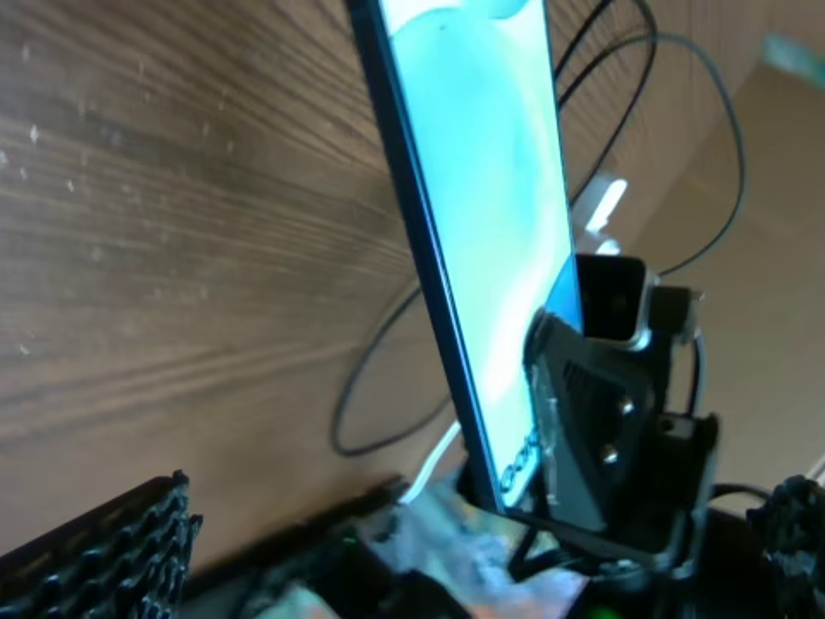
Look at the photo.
Prompt: whats the distance gripper tips -> the phone @ <454, 52>
Response: My estimate: 94 mm.

